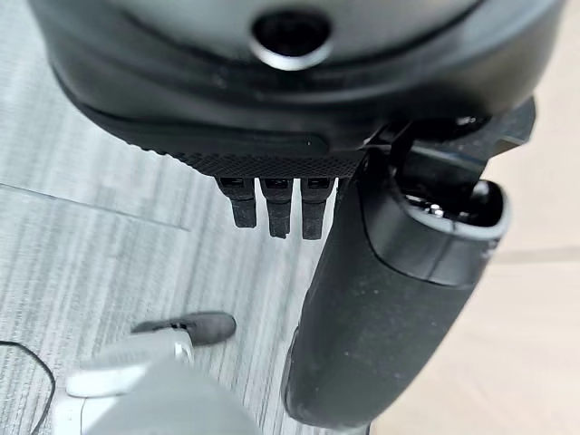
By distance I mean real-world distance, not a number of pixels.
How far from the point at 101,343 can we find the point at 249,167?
0.60m

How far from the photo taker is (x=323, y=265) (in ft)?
0.22

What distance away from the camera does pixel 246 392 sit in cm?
57.2

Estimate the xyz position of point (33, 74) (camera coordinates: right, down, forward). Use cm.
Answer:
(-52.4, -29.5, 52.1)

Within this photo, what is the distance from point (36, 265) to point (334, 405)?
647mm

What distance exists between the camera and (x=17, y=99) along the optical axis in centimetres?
51.0

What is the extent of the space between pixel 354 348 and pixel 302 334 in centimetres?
1.7

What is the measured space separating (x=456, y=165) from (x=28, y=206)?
27.40 inches

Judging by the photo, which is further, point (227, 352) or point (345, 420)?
point (227, 352)

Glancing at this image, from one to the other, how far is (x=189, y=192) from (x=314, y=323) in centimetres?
57.8

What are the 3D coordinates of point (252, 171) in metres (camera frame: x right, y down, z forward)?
(-0.018, -0.019, 0.095)

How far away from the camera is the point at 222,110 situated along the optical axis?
5.0 centimetres

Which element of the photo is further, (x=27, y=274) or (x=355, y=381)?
(x=27, y=274)

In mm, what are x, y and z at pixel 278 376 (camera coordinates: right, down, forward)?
(-55, 323, 596)

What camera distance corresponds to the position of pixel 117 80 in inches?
1.83

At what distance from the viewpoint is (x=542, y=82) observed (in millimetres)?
430

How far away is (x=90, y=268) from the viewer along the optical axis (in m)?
0.52

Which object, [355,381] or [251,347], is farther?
[251,347]

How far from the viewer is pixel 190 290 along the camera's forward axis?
1.862 feet

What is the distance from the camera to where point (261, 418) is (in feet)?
1.90
